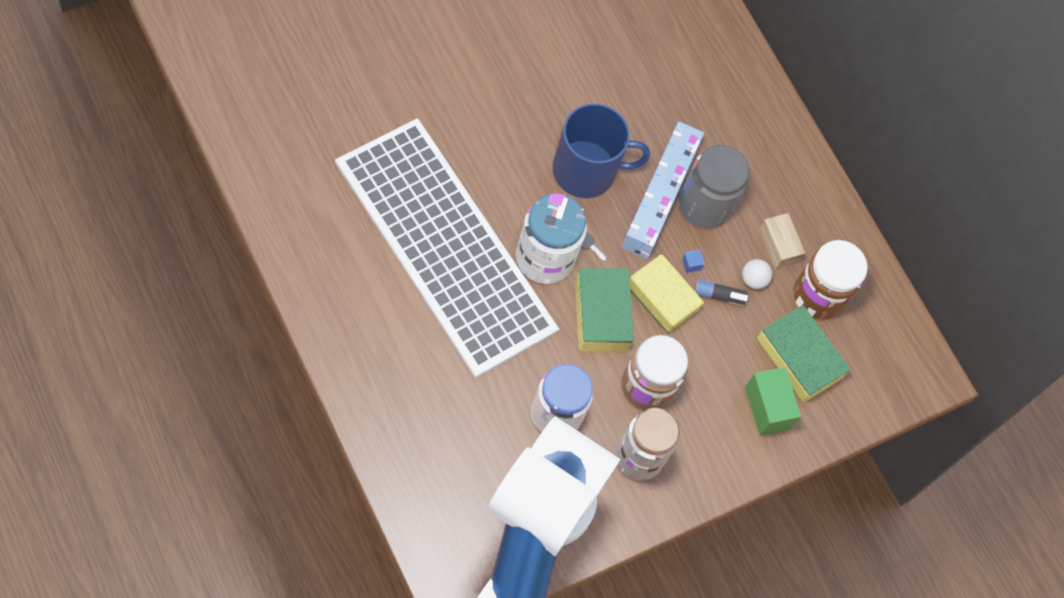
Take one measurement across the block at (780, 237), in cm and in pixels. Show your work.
Real span ≈ 7.0 cm
Opposite edges: (772, 217), (791, 264)
Span in the image = √((791 - 772)² + (264 - 217)²) = 51 px
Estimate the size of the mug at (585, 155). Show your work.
Real span ≈ 12.5 cm
Opposite edges: (556, 181), (626, 122)
Span in the image = √((626 - 556)² + (181 - 122)²) = 92 px
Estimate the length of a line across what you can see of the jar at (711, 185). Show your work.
Real span ≈ 7.5 cm
Opposite edges: (689, 174), (739, 199)
Span in the image = √((739 - 689)² + (199 - 174)²) = 56 px
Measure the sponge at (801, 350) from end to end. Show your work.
Real span ≈ 11.1 cm
Opposite edges: (778, 318), (827, 386)
Span in the image = √((827 - 778)² + (386 - 318)²) = 84 px
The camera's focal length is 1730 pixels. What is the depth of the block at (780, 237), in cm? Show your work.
Depth = focal length × real span / span in the image = 1730 × 7.0 / 51 = 237.5 cm
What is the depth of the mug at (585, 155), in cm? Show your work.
Depth = focal length × real span / span in the image = 1730 × 12.5 / 92 = 235.1 cm
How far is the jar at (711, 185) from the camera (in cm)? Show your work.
Depth = focal length × real span / span in the image = 1730 × 7.5 / 56 = 231.7 cm
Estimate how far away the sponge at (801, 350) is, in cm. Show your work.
Depth = focal length × real span / span in the image = 1730 × 11.1 / 84 = 228.6 cm
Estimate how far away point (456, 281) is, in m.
2.286
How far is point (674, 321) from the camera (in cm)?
228.3
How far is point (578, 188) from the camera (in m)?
2.346
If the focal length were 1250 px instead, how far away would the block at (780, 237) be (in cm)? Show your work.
Depth = focal length × real span / span in the image = 1250 × 7.0 / 51 = 171.6 cm
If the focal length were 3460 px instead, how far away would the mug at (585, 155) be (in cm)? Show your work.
Depth = focal length × real span / span in the image = 3460 × 12.5 / 92 = 470.1 cm
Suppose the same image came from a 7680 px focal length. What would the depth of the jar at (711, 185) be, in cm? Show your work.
Depth = focal length × real span / span in the image = 7680 × 7.5 / 56 = 1028.6 cm
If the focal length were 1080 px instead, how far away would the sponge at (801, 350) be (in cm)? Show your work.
Depth = focal length × real span / span in the image = 1080 × 11.1 / 84 = 142.7 cm
